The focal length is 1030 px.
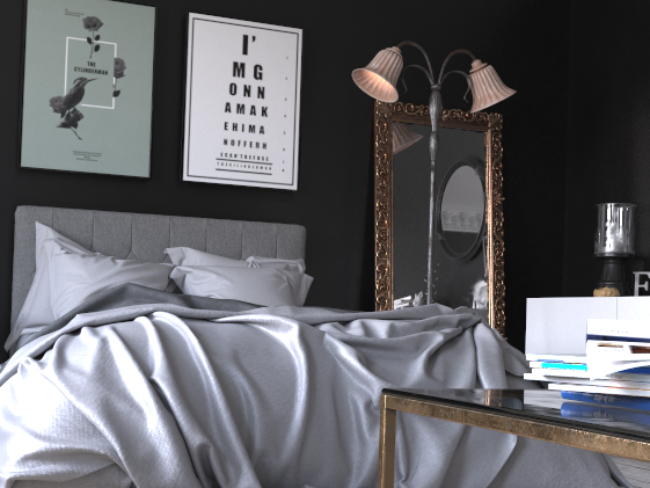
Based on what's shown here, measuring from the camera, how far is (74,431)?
3327 mm

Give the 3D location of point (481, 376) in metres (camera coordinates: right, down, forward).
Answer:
(0.61, 0.51, 3.97)

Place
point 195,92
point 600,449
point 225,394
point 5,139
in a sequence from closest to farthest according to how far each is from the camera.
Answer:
point 600,449 → point 225,394 → point 5,139 → point 195,92

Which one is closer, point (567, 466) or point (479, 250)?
point (567, 466)

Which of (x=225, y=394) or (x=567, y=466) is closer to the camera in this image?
(x=225, y=394)

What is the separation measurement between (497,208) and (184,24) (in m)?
2.46

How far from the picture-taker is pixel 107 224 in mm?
6098

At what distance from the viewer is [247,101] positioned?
21.6 ft

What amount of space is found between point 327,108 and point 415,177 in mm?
761

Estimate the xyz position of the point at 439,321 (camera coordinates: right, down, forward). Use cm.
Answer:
(47, 32, 422)

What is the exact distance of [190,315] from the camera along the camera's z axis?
3964 millimetres

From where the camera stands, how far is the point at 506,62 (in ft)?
24.3

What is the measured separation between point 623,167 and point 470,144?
1043mm

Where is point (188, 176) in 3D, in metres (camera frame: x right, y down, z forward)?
(-0.85, -0.42, 6.42)

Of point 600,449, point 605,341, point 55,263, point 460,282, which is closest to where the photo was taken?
point 600,449

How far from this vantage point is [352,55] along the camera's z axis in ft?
22.8

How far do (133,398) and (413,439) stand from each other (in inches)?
41.1

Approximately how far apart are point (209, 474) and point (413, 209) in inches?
150

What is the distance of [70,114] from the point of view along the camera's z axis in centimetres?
617

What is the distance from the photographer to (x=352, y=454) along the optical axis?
3.70m

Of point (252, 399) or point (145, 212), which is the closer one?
point (252, 399)

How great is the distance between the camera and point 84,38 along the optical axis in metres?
6.23

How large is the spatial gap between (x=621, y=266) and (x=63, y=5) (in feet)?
12.6
